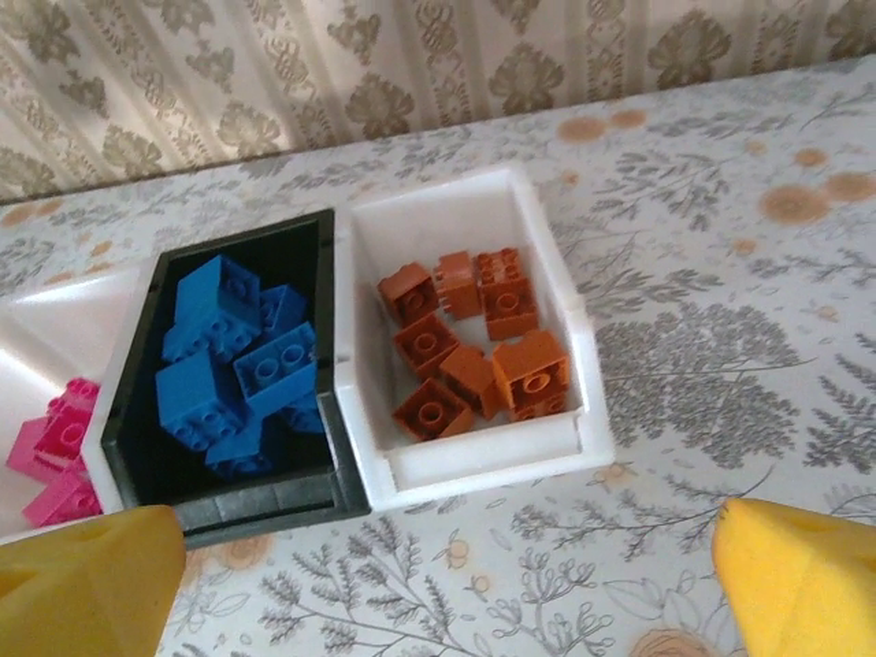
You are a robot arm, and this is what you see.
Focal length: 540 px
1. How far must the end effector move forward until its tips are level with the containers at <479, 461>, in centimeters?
13.3 cm or so.
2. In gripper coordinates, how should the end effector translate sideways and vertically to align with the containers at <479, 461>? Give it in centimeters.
Shift 1.8 cm to the right and 9.3 cm down.
